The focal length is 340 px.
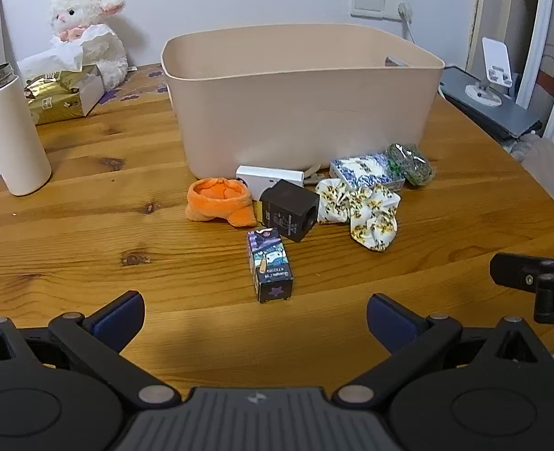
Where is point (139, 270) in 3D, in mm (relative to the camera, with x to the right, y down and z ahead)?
(-111, 37, 258)

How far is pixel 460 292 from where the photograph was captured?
0.799 ft

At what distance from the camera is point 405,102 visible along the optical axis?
1.029 ft

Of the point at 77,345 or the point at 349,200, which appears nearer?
the point at 77,345

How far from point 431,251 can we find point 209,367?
20.5 cm

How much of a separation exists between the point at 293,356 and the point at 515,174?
37.4 centimetres

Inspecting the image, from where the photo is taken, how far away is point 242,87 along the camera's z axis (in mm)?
253

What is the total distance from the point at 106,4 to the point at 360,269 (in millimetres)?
605

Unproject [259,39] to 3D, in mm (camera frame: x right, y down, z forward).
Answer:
(-21, -251, 412)

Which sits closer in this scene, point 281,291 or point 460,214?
point 281,291

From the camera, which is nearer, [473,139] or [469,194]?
[469,194]

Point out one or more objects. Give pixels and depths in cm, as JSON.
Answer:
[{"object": "white bottle", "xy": [12, 133], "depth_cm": 27.3}, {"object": "small dark printed box", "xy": [270, 265], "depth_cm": 23.5}, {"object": "gold tissue pack", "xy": [58, 99], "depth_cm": 43.5}, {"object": "white box", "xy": [270, 179], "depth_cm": 29.8}, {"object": "plush lamb", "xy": [86, 26], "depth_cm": 46.4}]

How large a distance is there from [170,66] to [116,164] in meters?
0.135

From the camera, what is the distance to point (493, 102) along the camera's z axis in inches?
24.83

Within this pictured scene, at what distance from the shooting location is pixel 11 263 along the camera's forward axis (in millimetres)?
252

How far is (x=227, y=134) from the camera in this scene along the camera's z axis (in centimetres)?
28.5

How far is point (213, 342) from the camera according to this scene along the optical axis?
21.7cm

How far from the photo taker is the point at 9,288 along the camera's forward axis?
0.233m
